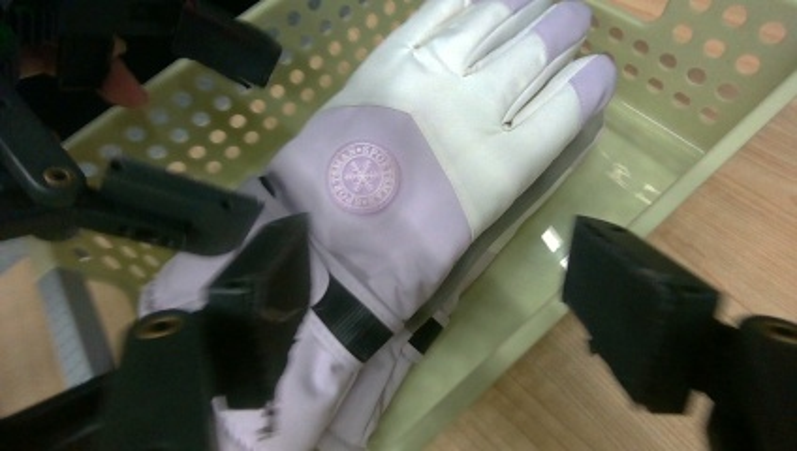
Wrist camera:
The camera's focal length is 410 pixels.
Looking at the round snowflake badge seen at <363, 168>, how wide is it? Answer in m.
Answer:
0.028 metres
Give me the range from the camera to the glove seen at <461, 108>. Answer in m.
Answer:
0.167 metres
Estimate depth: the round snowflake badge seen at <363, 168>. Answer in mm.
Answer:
165 millimetres
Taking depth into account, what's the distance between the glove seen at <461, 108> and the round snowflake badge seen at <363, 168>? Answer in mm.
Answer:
47 millimetres
